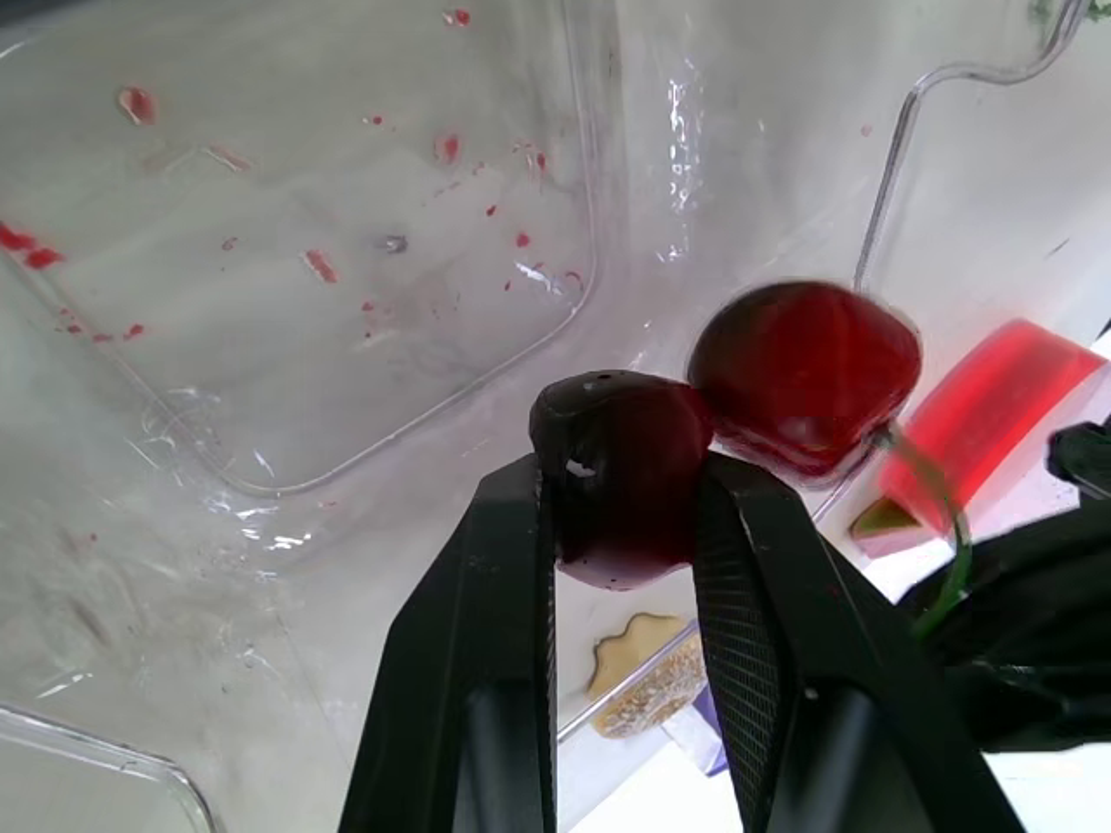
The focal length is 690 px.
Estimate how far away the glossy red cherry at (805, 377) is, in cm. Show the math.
Physical size ≈ 2.8 cm
Edge pixels: (713, 319), (881, 426)
Apparent size = √((881 − 713)² + (426 − 319)²) = 199 px
Depth = focal length × physical size / apparent size = 690 × 2.8 / 199 = 9.7 cm
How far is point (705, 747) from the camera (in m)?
0.504
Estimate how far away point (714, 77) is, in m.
0.158
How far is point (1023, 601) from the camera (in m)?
0.101
